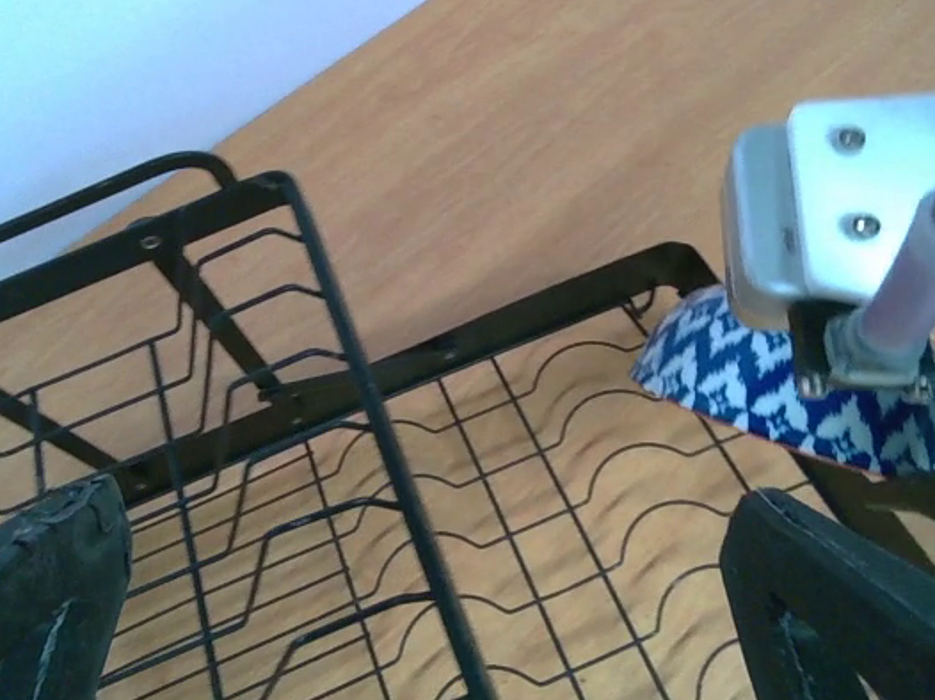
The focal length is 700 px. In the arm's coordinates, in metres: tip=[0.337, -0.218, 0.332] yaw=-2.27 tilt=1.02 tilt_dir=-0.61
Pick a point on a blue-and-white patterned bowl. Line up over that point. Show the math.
Blue-and-white patterned bowl: pixel (722, 368)
Spot straight below the gripper: (508, 668)
Gap right in the image ≈ 0.079 m
Gap up in the image ≈ 0.074 m
Image right, in the arm's axes = (cos(yaw), sin(yaw)) = (cos(-2.27), sin(-2.27)) = (-0.644, -0.765)
Image up, in the arm's axes = (-sin(yaw), cos(yaw)) = (0.765, -0.644)
Move = gap right × image right + gap up × image up = 0.079 × (-0.644, -0.765) + 0.074 × (0.765, -0.644) = (0.006, -0.108) m
New position = tip + move = (0.337, -0.218) + (0.006, -0.108) = (0.343, -0.326) m
Length of the move = √(0.006² + (-0.108)²) = 0.108 m
Already lined up (within 0.02 m)? 0.108 ≥ 0.02, so no
